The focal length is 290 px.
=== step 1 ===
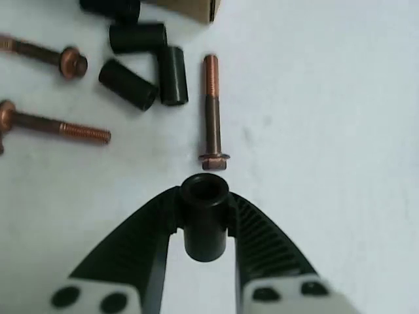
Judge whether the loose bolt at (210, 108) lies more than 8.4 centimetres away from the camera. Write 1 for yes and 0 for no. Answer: 1
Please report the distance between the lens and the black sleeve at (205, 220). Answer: I'd say 11.6 centimetres.
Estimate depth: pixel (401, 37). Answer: It's about 20.5 centimetres away.
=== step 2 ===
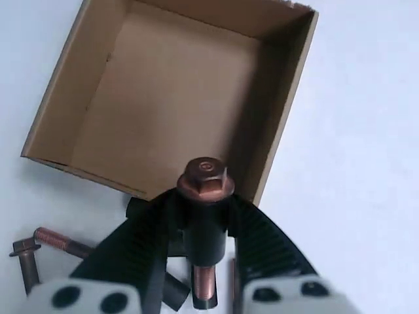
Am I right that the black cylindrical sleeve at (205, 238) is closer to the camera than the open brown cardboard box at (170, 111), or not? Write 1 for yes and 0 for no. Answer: 1
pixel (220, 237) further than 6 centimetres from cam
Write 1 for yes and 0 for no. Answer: 1
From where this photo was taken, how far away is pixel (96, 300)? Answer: It's 7.3 centimetres away.
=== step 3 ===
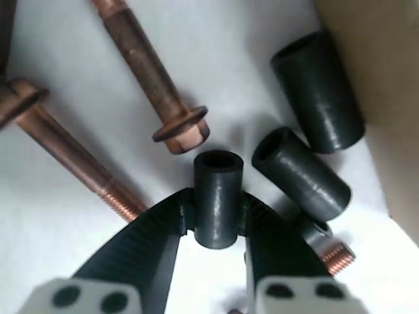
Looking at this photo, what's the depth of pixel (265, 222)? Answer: Roughly 10.2 centimetres from the viewpoint.
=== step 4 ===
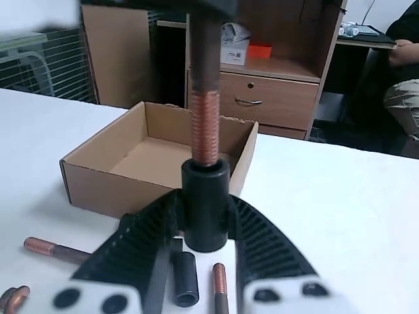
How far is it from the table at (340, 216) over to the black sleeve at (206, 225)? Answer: About 22.4 centimetres, straight-line.
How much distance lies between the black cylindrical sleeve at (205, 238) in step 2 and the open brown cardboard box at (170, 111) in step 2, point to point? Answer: roughly 13.7 centimetres
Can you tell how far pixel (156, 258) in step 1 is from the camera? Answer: I'd estimate 9.1 centimetres.
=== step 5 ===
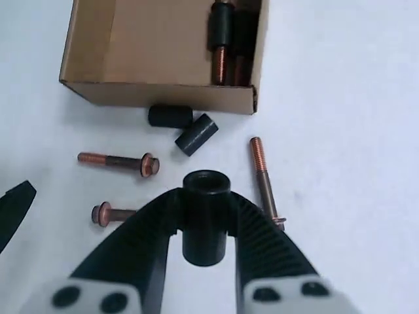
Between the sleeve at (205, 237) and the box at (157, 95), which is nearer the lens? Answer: Going with the sleeve.
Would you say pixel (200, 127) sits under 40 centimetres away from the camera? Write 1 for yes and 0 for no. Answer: 1
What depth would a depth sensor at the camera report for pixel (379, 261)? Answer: I'd estimate 21.1 centimetres.
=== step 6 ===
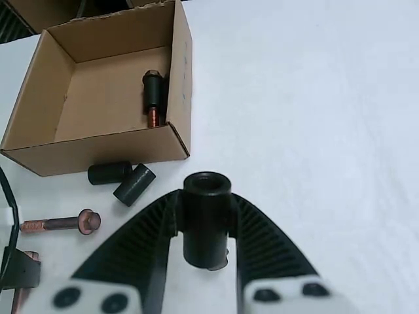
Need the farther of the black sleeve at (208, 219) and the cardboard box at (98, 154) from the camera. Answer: The cardboard box, by depth.
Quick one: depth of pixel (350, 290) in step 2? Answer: About 21.9 centimetres.
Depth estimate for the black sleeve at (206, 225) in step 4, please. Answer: The depth is 12.0 centimetres.
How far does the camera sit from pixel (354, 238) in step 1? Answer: Estimated at 19.5 centimetres.
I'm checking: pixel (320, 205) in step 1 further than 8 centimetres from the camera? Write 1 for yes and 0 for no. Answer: 1
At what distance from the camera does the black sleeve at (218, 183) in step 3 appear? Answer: Around 10.1 centimetres.
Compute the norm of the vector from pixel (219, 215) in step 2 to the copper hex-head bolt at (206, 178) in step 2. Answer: Close to 1.8 centimetres.
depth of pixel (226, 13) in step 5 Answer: 24.5 centimetres.
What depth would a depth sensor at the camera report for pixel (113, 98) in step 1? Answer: Around 19.8 centimetres.
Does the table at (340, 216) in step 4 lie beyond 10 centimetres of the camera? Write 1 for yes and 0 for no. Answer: 1
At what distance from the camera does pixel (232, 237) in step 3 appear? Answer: About 11.3 centimetres.
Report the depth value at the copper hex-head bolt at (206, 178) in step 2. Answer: The camera is 11.0 centimetres from the copper hex-head bolt at (206, 178) in step 2.
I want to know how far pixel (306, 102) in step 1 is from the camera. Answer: About 20.1 centimetres from the camera.
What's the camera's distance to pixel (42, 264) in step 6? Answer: Around 24.1 centimetres.
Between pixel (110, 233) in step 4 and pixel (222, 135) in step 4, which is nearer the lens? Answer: Pixel (110, 233) in step 4 is closer to the camera.
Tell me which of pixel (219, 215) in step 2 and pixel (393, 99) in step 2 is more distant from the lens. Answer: Pixel (393, 99) in step 2, it's more distant.
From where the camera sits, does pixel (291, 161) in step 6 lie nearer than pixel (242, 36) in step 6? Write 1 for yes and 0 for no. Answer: 1
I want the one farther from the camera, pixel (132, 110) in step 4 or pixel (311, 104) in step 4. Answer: I'd go with pixel (311, 104) in step 4.
